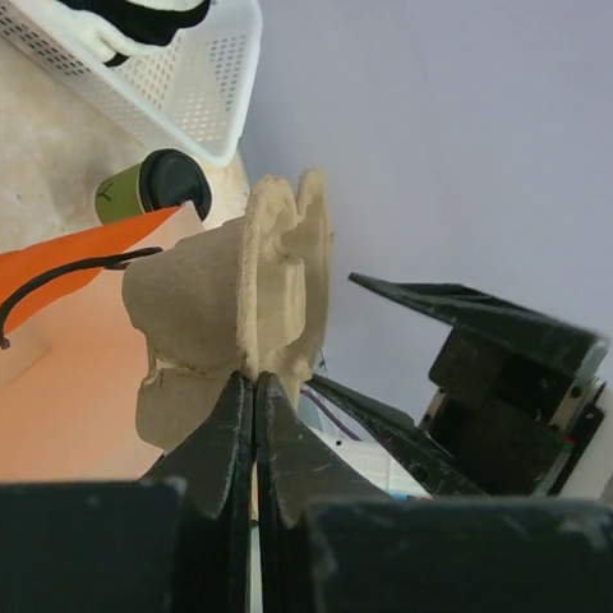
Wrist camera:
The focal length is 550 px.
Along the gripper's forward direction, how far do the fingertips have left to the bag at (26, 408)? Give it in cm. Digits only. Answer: 17.4
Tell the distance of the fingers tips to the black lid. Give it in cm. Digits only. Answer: 44.3
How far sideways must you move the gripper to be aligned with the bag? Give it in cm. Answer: left: 21.2
